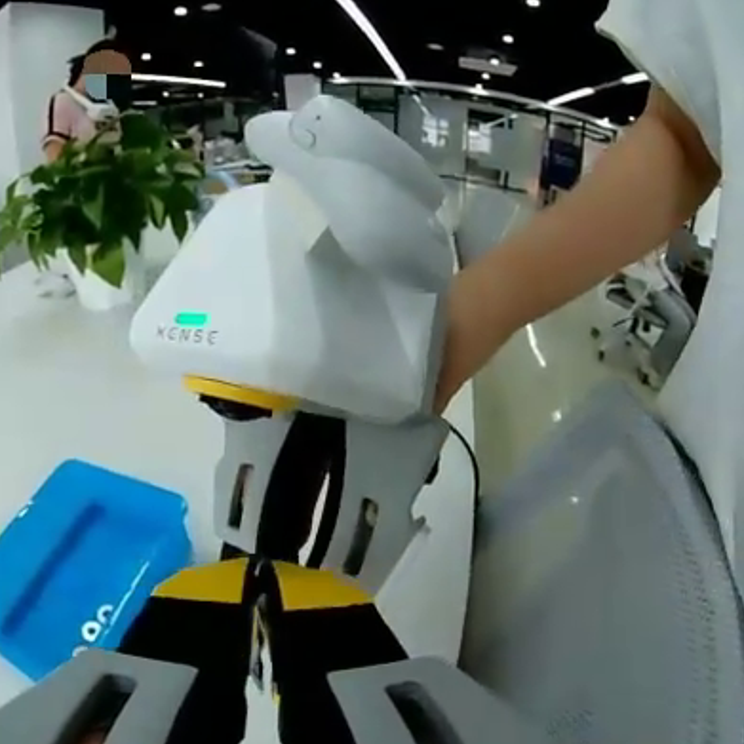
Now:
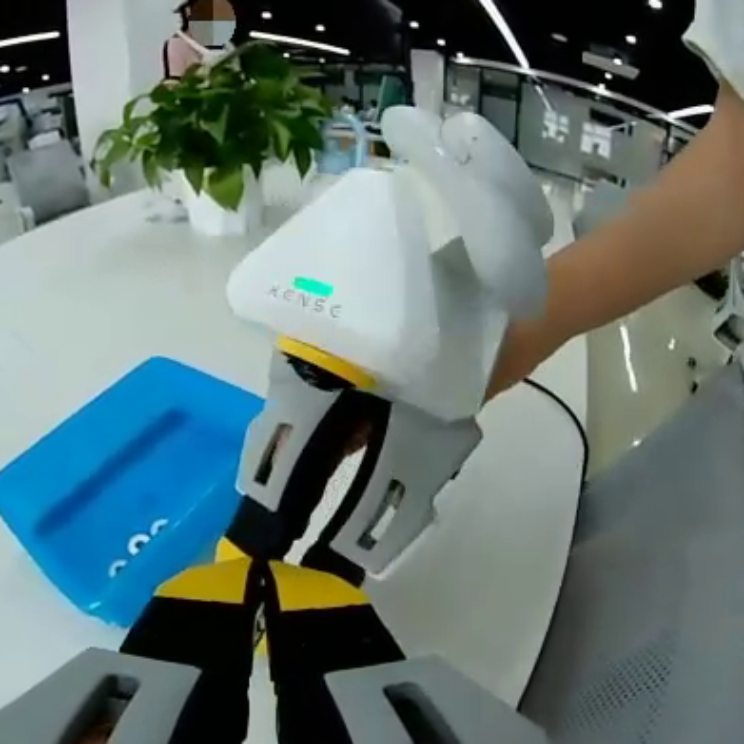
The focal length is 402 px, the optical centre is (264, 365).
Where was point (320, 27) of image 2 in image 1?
[199, 63]
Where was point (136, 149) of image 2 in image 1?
[20, 232]
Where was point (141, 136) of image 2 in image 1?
[25, 217]
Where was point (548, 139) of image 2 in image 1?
[429, 144]
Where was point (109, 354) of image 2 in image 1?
[25, 452]
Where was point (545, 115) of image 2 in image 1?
[423, 121]
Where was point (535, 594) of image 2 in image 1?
[445, 610]
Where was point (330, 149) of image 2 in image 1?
[206, 208]
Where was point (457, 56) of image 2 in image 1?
[334, 76]
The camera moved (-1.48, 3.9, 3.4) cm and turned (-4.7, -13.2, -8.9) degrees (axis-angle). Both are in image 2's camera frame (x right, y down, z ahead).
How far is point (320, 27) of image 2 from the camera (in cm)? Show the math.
Same point in image 1: (199, 63)
Lens distortion: too large to triangulate
Depth ≈ 408.9 cm
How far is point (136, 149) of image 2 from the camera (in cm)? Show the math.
Same point in image 1: (20, 232)
Lens distortion: too large to triangulate
Depth ≈ 55.4 cm
